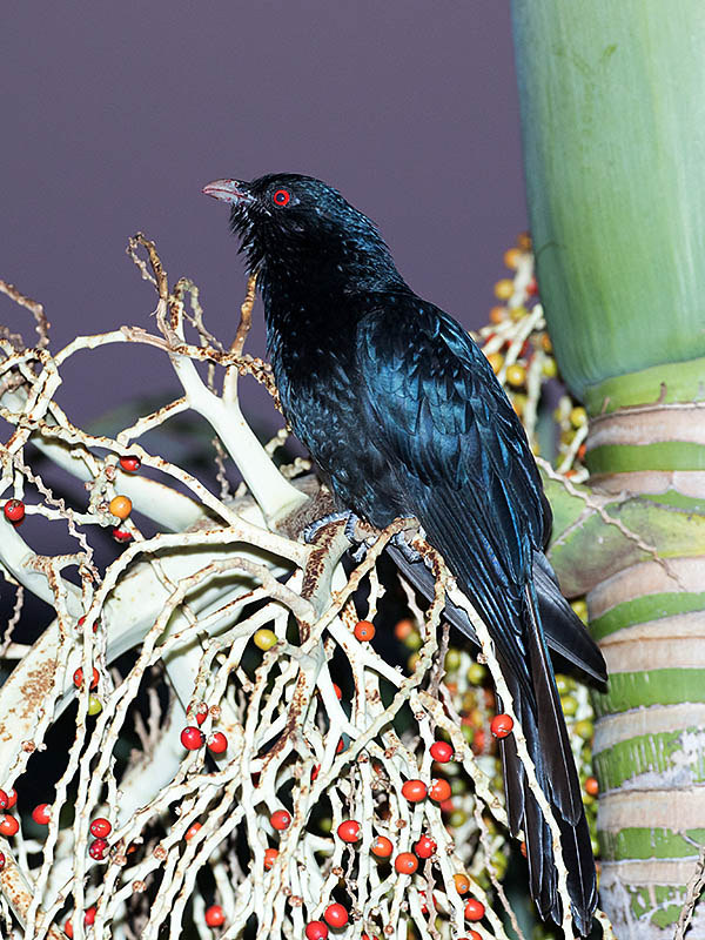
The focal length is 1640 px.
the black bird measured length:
39.0 cm
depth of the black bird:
78.5 cm
